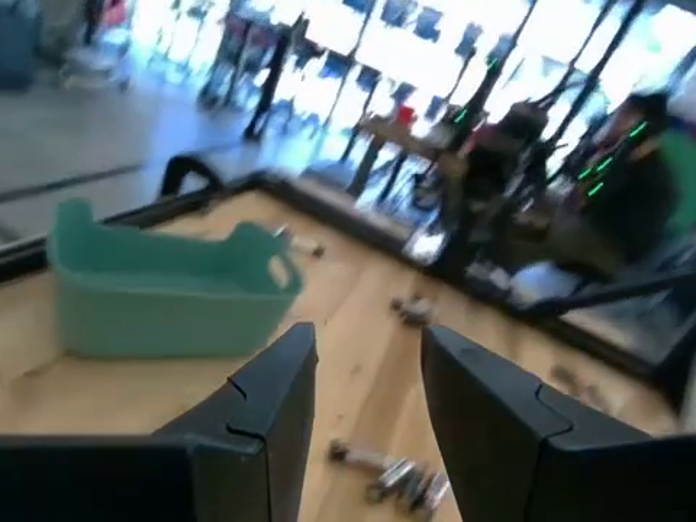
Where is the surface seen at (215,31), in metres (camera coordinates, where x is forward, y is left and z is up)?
(4.024, 1.153, 1.990)

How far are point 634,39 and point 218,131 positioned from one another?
3284mm

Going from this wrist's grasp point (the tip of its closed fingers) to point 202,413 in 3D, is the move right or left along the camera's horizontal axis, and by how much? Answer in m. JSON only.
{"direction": "left", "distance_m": 0.026}

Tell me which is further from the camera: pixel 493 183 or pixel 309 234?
pixel 309 234

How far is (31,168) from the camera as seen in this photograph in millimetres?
2539

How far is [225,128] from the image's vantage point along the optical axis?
4.484 meters

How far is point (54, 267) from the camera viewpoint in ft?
1.034

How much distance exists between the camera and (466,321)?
675 mm

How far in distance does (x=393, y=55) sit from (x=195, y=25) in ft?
6.141

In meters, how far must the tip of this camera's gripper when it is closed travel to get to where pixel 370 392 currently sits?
0.362

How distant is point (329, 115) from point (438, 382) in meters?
3.896

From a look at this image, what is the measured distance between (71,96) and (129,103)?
48.4 centimetres

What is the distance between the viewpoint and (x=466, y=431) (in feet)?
0.265

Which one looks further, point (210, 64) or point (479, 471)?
point (210, 64)

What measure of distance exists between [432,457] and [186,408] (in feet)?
0.707

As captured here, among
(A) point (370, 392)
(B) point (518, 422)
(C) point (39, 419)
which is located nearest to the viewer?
(B) point (518, 422)

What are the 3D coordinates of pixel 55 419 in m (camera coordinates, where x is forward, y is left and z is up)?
(0.296, 0.191, -0.104)

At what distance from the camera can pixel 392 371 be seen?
1.637 ft

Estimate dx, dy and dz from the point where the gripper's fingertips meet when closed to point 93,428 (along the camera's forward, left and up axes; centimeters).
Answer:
(19.2, 17.5, -9.1)

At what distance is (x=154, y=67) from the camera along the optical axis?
4.379m

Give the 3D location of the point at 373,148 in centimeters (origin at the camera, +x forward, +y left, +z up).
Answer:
(243.1, -12.6, 57.7)

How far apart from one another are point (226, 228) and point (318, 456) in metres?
0.368

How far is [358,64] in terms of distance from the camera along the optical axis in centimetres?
355.5

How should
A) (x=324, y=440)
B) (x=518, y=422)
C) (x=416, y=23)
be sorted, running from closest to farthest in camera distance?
(x=518, y=422), (x=324, y=440), (x=416, y=23)

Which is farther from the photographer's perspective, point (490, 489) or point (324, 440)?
point (324, 440)

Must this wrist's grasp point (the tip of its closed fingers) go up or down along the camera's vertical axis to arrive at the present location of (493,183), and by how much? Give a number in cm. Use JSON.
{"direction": "up", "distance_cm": 11.9}

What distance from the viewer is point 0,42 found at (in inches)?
122.65
